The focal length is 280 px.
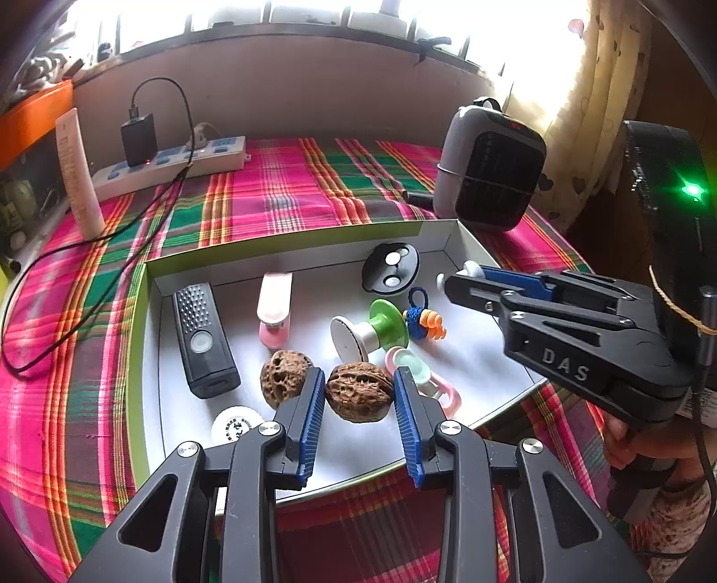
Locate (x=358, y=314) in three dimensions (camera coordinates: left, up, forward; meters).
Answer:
(0.000, -0.006, 0.180)

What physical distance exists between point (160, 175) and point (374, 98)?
403 millimetres

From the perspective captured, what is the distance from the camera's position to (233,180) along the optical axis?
27.6 cm

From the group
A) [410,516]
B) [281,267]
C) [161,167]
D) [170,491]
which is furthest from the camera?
[161,167]

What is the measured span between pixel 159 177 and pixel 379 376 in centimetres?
35.1

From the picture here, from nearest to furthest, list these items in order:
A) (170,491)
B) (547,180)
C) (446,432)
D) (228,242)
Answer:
(170,491) → (446,432) → (228,242) → (547,180)

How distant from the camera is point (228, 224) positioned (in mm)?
220

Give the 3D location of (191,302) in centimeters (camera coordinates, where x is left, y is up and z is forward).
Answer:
(9.5, 0.1, 13.7)

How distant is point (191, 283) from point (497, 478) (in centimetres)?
19.5

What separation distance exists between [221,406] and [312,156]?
344 millimetres

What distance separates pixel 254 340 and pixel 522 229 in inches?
13.86

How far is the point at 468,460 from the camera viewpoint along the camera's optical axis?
6.2 centimetres

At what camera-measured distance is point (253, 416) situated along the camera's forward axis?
4.34 inches

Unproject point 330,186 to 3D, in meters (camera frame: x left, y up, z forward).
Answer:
(0.031, 0.134, 0.294)

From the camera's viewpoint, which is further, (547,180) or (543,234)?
(547,180)

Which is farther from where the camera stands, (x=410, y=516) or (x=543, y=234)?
(x=543, y=234)

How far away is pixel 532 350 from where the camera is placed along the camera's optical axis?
92 mm

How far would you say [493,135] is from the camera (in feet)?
0.633

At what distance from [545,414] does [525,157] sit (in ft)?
0.761

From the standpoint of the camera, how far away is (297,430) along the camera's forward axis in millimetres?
77

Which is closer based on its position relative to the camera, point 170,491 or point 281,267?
point 170,491

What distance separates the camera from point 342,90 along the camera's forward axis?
395 mm

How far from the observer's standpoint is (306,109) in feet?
1.321
